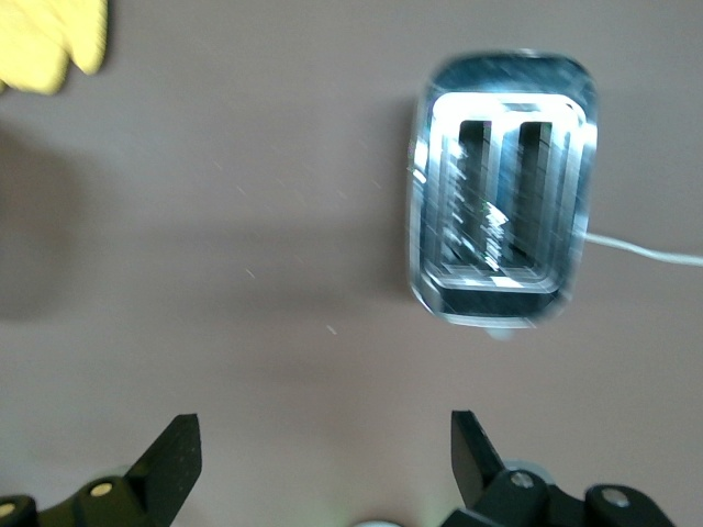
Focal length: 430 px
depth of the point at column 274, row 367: 63.8 cm.
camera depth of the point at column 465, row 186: 39.7 cm.
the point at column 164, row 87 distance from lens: 56.9 cm.
